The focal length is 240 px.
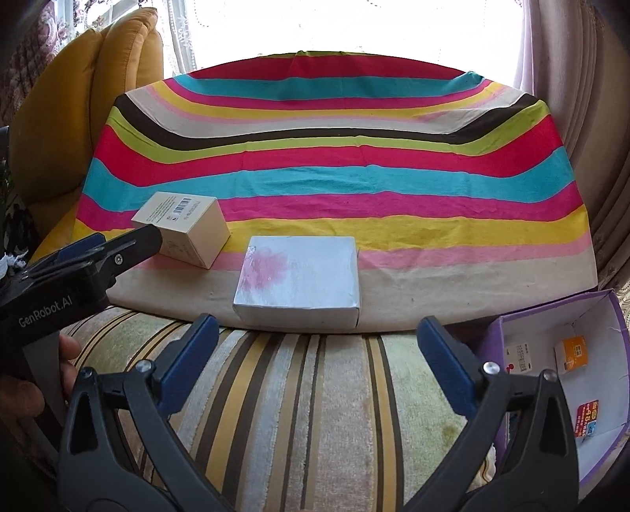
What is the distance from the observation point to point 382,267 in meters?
0.216

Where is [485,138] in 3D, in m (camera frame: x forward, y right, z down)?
(0.362, 0.331, -0.213)

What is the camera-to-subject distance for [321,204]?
0.275 metres

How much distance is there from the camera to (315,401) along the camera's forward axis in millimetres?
117

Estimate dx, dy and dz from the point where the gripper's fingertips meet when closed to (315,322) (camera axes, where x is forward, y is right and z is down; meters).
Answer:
(0.043, -0.003, 0.020)

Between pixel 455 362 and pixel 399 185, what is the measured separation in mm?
264

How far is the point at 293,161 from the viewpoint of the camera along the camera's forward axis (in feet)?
1.134

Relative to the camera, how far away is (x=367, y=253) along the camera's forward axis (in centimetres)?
22.7

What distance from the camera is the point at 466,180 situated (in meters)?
0.308

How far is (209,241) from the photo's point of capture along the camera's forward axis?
21.5cm

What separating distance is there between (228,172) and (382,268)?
0.872 ft

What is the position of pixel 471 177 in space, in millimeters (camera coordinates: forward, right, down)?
(315, 239, -107)

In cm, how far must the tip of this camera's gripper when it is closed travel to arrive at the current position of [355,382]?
5.2

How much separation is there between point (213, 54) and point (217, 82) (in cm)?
15.6

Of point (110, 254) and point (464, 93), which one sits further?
point (464, 93)

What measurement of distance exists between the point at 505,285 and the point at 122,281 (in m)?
0.422

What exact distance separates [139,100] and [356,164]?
1.548ft

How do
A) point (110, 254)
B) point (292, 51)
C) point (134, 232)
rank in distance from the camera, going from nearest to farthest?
point (110, 254)
point (134, 232)
point (292, 51)

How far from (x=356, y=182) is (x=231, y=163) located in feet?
0.666

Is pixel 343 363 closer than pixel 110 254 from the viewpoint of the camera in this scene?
No

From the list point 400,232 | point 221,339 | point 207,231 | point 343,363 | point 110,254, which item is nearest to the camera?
point 110,254

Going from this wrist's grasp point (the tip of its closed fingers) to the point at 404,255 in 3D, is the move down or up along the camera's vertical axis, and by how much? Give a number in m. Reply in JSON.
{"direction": "up", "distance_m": 0.027}

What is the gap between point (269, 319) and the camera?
6.76 inches

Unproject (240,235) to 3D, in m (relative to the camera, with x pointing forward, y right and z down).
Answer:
(0.249, -0.083, -0.011)

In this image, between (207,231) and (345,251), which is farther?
(207,231)

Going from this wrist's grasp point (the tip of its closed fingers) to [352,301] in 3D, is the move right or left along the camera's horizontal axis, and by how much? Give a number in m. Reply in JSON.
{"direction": "right", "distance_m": 0.022}

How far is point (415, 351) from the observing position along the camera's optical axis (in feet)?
0.521
